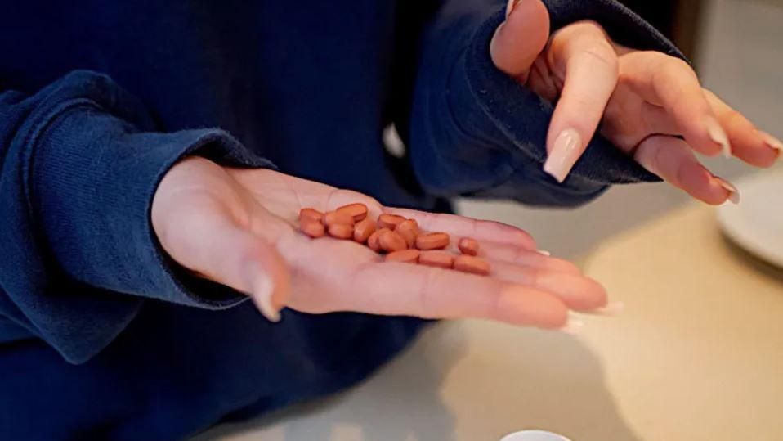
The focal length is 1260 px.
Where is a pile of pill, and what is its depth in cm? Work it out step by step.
Location: (394, 237)
Endpoints: (299, 213), (489, 263)
Span in the image = √((489 − 299)² + (263 − 213)²) = 196 px
Physical span ≈ 6.8 cm
Depth = focal length × physical span ÷ span in the image = 1260 × 6.8 ÷ 196 = 43.7 cm
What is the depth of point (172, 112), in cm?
51.5
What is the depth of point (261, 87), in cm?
55.3
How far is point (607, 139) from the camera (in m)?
0.478
